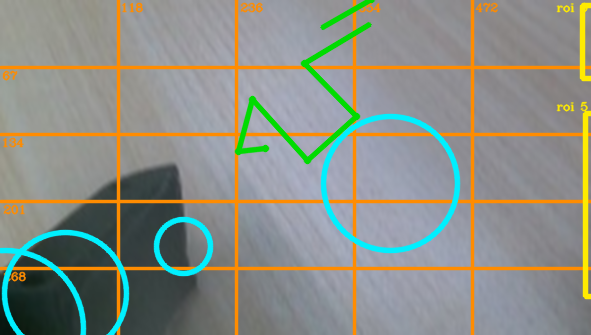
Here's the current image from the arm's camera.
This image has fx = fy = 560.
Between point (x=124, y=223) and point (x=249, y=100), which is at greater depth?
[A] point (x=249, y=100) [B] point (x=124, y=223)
[A] point (x=249, y=100)
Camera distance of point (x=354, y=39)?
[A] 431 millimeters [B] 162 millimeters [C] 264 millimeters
[B] 162 millimeters
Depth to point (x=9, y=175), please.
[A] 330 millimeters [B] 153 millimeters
[B] 153 millimeters
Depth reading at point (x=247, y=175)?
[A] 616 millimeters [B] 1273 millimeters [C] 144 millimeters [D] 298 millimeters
[C] 144 millimeters
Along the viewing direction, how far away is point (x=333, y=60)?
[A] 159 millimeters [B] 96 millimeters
[A] 159 millimeters
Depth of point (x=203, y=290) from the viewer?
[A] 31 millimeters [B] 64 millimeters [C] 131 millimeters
[C] 131 millimeters
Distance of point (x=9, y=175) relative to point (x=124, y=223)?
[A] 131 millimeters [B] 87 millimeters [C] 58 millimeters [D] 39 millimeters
[B] 87 millimeters
